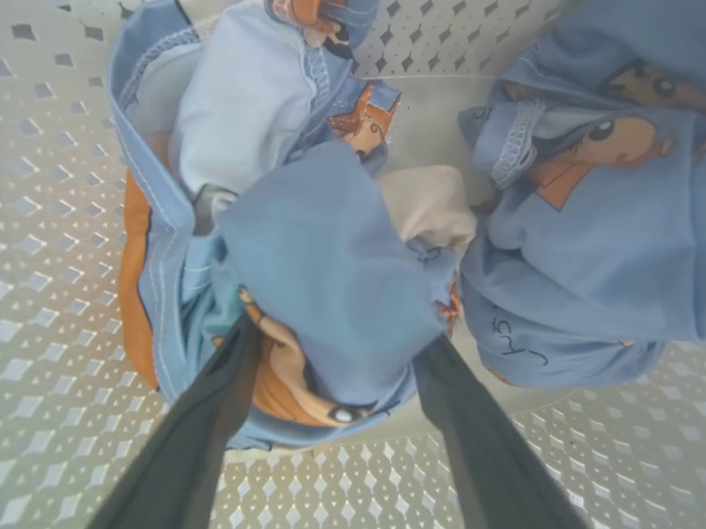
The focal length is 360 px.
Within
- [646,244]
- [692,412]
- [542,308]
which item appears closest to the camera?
[646,244]

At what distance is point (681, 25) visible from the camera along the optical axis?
86 millimetres

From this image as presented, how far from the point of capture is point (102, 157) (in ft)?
0.39

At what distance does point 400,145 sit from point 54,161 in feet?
0.41

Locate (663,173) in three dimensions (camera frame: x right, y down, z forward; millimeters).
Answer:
(76, -22, 87)

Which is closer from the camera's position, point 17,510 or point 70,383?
point 17,510

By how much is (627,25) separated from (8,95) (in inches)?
6.38

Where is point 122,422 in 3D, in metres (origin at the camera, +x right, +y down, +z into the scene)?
(-0.092, 0.064, 0.143)

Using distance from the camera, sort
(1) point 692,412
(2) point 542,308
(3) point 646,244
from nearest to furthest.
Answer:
(3) point 646,244 → (2) point 542,308 → (1) point 692,412

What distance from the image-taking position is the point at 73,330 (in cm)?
12.4

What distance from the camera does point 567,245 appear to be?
0.325 ft

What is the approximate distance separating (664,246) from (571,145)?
4.2 cm

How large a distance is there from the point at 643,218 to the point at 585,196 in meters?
0.02

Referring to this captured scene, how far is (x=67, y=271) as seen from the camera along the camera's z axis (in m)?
0.12

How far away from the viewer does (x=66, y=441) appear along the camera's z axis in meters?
0.12

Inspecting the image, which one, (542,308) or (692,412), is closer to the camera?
(542,308)

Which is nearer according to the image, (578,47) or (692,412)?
(578,47)

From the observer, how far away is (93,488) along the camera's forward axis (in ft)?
0.39

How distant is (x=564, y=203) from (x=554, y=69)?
0.05 m

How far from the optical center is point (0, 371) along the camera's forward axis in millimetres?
97

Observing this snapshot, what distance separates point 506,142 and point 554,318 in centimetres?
6.0

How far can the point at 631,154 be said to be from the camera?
97 millimetres

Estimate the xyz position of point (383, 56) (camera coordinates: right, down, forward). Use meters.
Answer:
(0.010, -0.071, 0.121)
